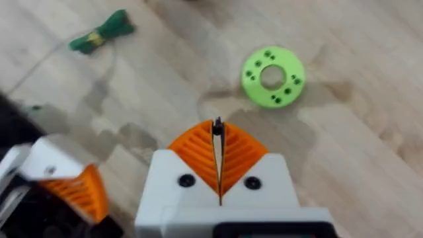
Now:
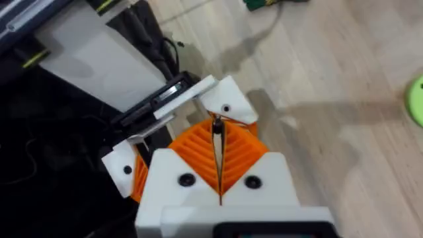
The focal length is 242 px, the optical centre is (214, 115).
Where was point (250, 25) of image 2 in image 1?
[94, 67]
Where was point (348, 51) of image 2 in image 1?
[185, 64]
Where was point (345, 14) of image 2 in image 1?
[169, 32]
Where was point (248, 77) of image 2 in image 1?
[112, 116]
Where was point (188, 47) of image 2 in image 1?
[45, 108]
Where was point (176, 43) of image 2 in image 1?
[31, 109]
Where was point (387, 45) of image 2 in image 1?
[212, 48]
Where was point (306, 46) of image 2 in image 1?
[150, 71]
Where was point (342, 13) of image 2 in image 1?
[166, 33]
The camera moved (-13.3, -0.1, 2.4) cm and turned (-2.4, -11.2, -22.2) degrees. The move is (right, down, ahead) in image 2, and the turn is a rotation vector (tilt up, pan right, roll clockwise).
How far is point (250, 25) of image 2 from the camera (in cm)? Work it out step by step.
Same point in image 1: (94, 67)
Lens distortion: small
Without the rotation = (94, 67) rotated by (2.4, 11.2, 22.2) degrees = (173, 29)
Parallax in x = 173 - 250 = -77 px
Pixels from centre = 173 - 214 = -41 px
Depth = (focal length * move right - pixels from centre * move ahead) / parallax = (242 * (-13.3) - (-41) * 2.4) / (-77) = (-3218.6 - (-98.4)) / (-77) = -3120.2 / (-77) = 40.5 cm
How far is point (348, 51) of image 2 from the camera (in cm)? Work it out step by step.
Same point in image 1: (185, 64)
Lens distortion: small
Without the rotation = (185, 64) rotated by (2.4, 11.2, 22.2) degrees = (255, 55)
Parallax in x = 255 - 348 = -93 px
Pixels from centre = 255 - 214 = 41 px
Depth = (focal length * move right - pixels from centre * move ahead) / parallax = (242 * (-13.3) - 41 * 2.4) / (-93) = (-3218.6 - 98.4) / (-93) = -3317 / (-93) = 35.7 cm
